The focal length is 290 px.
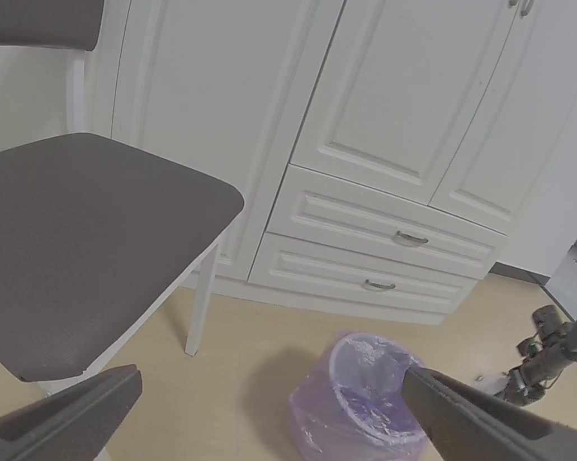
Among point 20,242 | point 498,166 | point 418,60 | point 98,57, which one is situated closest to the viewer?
point 20,242

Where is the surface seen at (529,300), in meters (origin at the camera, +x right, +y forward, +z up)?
(1.638, 1.618, -0.472)

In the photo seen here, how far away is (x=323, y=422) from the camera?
0.416m

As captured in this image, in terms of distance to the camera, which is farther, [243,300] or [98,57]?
[243,300]

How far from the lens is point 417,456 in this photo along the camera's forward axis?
0.395m

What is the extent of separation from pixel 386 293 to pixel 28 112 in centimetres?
110.6

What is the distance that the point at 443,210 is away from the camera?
0.758 m

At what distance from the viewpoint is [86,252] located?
0.231 m

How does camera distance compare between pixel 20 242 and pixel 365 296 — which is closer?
pixel 20 242

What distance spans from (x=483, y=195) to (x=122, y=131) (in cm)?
95.2

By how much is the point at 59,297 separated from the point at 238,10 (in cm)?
55.3

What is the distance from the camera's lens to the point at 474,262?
0.880 meters

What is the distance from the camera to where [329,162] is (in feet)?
2.140

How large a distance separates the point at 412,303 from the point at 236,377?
2.105ft

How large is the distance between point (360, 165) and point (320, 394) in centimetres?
49.2

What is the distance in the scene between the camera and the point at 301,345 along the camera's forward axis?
2.600 feet

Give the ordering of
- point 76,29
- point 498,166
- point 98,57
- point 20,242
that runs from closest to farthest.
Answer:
point 20,242, point 76,29, point 98,57, point 498,166

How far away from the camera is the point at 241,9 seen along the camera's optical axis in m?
0.461

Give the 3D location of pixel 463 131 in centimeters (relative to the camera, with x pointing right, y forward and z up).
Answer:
(43.7, 64.3, 24.5)

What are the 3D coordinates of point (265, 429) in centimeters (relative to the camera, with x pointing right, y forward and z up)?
(-4.4, 55.2, -43.3)

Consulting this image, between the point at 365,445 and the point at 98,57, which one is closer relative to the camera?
the point at 365,445

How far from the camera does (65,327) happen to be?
16.6 centimetres

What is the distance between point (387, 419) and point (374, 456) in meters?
0.096
